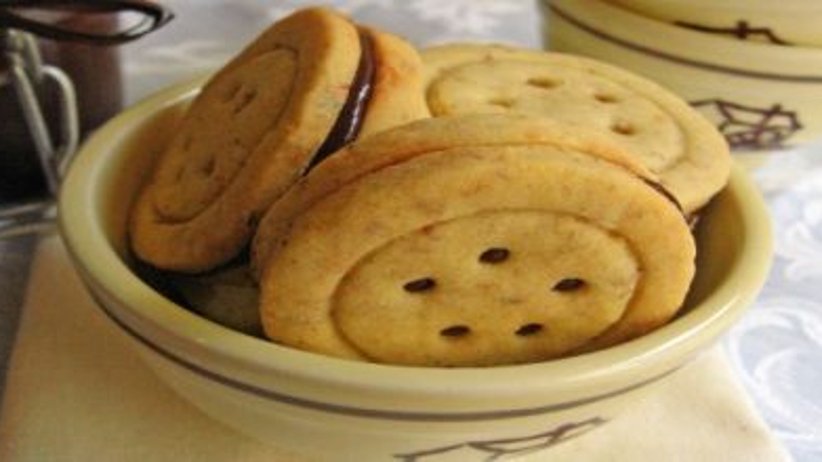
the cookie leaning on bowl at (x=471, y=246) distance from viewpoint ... 0.24 m
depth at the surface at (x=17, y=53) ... 0.32 m
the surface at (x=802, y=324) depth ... 0.33 m
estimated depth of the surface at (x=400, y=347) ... 0.25 m
